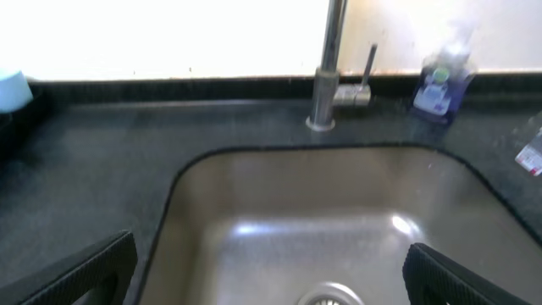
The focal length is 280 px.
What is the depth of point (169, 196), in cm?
34.7
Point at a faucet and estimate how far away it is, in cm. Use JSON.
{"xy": [332, 94], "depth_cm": 41.8}
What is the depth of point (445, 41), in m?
0.494
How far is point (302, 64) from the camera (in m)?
0.497
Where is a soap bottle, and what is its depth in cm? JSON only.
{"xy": [449, 70], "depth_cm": 43.4}
